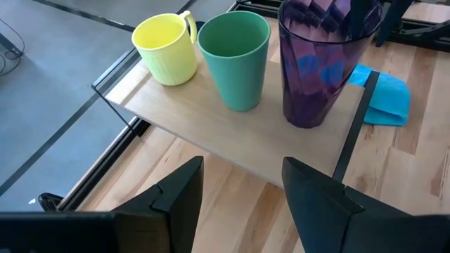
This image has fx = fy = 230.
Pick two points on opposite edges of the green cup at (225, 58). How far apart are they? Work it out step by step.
Physical span ≈ 7.7 cm
Edges: (203, 56), (265, 64)
Span in pixels = sqrt((265 - 203)^2 + (64 - 56)^2) = 63 px
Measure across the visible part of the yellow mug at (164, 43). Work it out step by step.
Physical span ≈ 11.5 cm
Edges: (161, 14), (170, 85)
Span in pixels = sqrt((170 - 161)^2 + (85 - 14)^2) = 72 px
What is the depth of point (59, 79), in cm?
211.5
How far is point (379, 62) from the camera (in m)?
0.546
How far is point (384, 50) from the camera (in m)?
0.563
